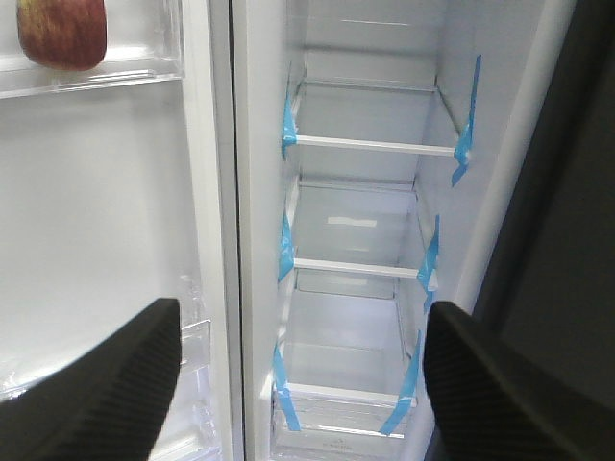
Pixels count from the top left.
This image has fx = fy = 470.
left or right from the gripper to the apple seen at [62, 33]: left
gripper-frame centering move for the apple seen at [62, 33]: 18 cm to the left, then 7 cm up
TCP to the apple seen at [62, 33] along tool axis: 27 cm
